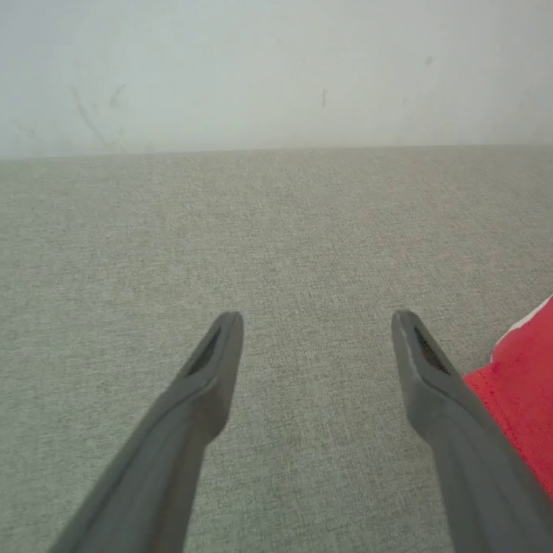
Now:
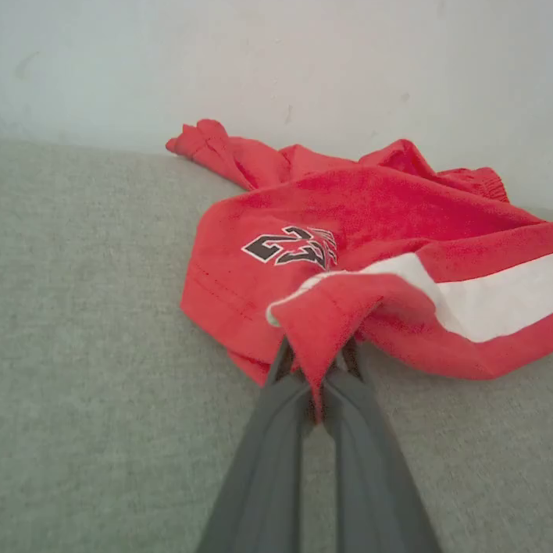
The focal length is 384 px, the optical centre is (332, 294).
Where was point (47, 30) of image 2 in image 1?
[128, 66]
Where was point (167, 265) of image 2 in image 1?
[233, 223]
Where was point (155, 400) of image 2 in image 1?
[232, 304]
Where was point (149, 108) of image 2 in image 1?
[210, 113]
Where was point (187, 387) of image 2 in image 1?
[252, 296]
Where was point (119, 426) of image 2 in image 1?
[212, 319]
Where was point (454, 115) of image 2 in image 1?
[480, 67]
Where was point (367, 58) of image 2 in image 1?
[386, 33]
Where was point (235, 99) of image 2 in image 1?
[277, 92]
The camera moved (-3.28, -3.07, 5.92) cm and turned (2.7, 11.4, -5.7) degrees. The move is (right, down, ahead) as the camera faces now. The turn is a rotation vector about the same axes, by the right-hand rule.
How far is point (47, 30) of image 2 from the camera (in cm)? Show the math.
Same point in image 1: (128, 66)
Lens distortion: too large to triangulate
Depth ≈ 28.9 cm
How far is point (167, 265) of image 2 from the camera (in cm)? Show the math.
Same point in image 1: (233, 223)
Lens distortion: small
Without the rotation = (233, 223) rotated by (-2.7, -11.4, 5.7) degrees = (155, 223)
Parallax in y = 223 - 265 = -42 px
Pixels from centre = 223 - 294 = -71 px
Depth = (focal length · move down - pixels from centre · move ahead) / parallax = (384 · (-3.07) - (-71) · 5.92) / (-42) = (-1178.88 - (-420.32)) / (-42) = -758.56 / (-42) = 18.1 cm
